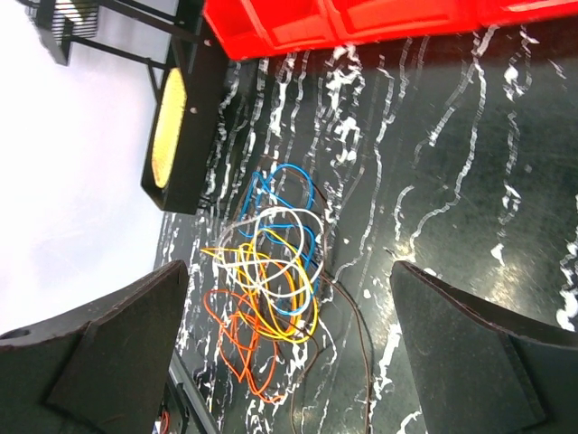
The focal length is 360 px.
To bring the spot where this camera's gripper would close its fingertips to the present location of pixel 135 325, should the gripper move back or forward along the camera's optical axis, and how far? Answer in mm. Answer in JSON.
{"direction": "back", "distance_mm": 51}

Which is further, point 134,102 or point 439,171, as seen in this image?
point 134,102

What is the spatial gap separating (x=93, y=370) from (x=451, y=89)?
24.9 cm

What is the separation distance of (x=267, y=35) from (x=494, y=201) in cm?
28.2

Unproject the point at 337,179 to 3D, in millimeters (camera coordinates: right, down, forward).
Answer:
(40, -37, 318)

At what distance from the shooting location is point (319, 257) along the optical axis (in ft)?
1.066

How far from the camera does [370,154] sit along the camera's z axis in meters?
0.289

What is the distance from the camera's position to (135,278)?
32.54 inches

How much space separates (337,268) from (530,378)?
24.2cm

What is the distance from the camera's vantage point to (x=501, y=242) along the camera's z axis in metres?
0.198

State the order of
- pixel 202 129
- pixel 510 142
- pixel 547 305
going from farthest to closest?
1. pixel 202 129
2. pixel 510 142
3. pixel 547 305

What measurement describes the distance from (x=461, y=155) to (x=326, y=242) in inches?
5.40

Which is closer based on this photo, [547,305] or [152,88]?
[547,305]

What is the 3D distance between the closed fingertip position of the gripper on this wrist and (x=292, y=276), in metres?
0.209

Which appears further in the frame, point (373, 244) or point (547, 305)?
point (373, 244)

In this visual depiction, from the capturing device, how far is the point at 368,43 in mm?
308

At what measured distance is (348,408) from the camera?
0.276 m

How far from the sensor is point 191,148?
512 mm

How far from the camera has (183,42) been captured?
20.21 inches

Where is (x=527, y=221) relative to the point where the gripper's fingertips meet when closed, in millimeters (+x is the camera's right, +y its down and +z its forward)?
(128, -19, 39)

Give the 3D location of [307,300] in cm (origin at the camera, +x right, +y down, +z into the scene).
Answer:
(1.3, 7.1, 31.6)

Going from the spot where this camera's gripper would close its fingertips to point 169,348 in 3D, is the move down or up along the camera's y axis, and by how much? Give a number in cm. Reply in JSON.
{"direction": "down", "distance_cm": 2.6}

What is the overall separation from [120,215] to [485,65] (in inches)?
29.45

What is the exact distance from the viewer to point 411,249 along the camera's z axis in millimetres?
246

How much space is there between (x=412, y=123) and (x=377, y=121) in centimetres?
3.5

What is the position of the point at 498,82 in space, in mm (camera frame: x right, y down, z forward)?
(124, -83, 210)

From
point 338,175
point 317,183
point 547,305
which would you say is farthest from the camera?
point 317,183
